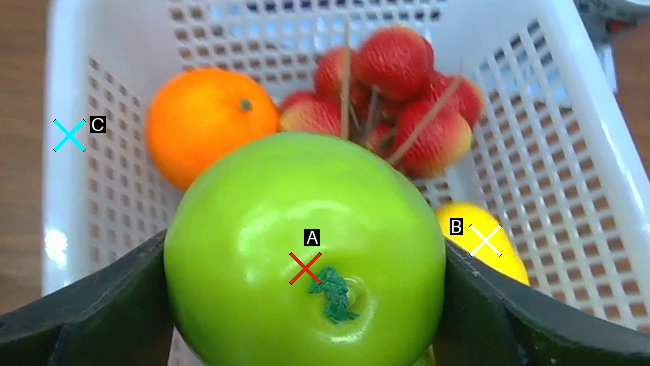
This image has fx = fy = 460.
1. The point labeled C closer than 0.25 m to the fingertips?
Yes
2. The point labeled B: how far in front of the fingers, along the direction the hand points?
0.049 m
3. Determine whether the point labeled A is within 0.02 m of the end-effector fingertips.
No
